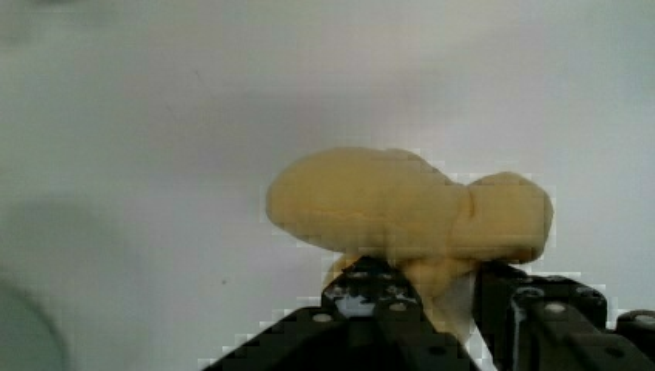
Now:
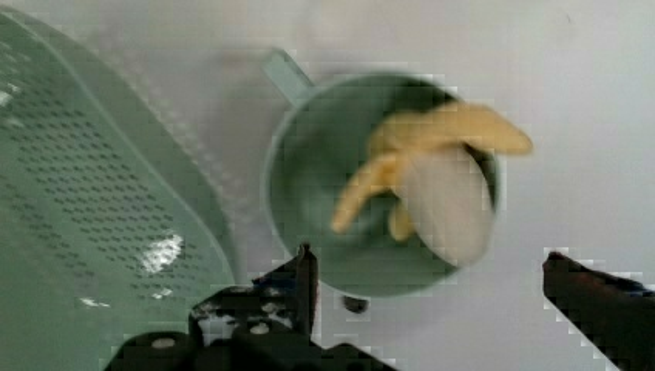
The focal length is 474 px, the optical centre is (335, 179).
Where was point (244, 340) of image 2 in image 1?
on the gripper
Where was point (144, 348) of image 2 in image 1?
on the gripper
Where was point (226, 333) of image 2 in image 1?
on the gripper
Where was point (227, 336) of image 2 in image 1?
on the gripper
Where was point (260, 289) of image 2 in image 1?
on the gripper
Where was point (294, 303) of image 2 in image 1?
on the gripper
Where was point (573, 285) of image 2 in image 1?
on the gripper
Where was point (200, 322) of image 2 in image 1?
on the gripper
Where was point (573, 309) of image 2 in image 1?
on the gripper
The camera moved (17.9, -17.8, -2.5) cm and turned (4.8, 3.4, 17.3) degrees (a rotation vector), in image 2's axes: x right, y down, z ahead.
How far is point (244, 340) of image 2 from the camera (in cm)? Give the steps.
Match in image 1: it moves with the camera, so can't triangulate
Depth ≈ 9.7 cm
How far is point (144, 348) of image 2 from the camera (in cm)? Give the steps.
Match in image 1: it moves with the camera, so can't triangulate
Depth ≈ 9.2 cm
